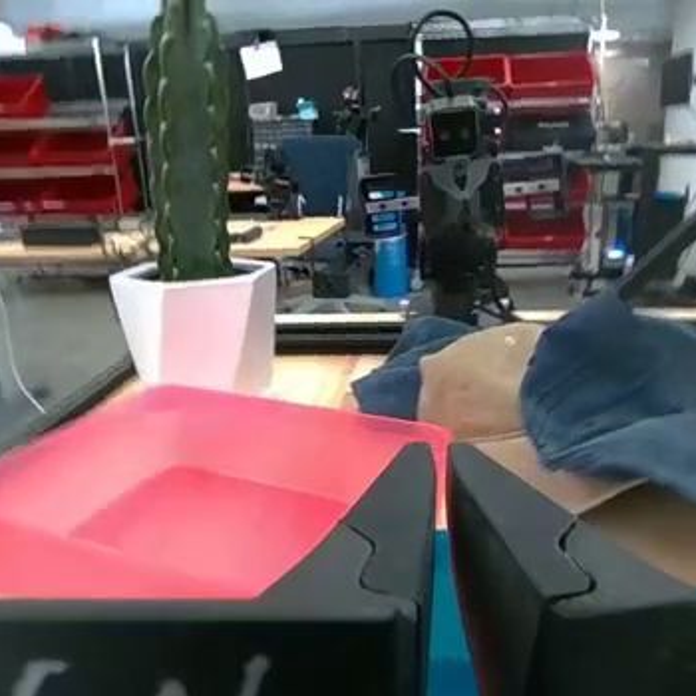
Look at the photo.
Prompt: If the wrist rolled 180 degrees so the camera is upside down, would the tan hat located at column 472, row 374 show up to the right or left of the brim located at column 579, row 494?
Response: Right

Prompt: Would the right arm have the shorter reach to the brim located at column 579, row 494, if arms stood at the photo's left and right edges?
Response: Yes

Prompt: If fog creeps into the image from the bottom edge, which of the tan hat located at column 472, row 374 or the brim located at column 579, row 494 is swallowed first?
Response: The brim

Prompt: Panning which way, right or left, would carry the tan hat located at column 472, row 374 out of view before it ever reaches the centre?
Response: Left

